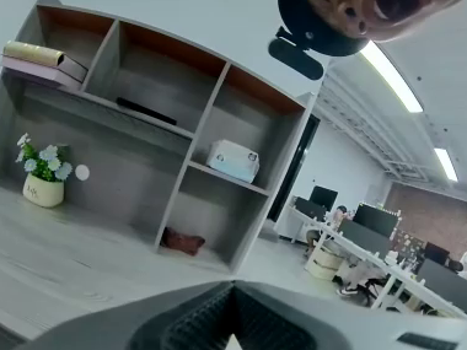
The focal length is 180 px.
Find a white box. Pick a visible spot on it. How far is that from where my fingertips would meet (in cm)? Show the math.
Where the fingertips would meet: at (242, 278), depth ≈ 11.0 cm
White box: at (235, 161), depth ≈ 50.1 cm
Ahead = object depth − fingertip depth = 50.1 − 11.0 = 39.1 cm
Right of the fingertips ≈ 0.7 cm
Down from the fingertips ≈ -14.2 cm
Total distance = √(ahead² + right² + down²) = √(39.1² + 0.7² + (-14.2)²) = 41.6 cm
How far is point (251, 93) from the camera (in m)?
0.52
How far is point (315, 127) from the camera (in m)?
3.58
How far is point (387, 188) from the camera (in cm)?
449.3
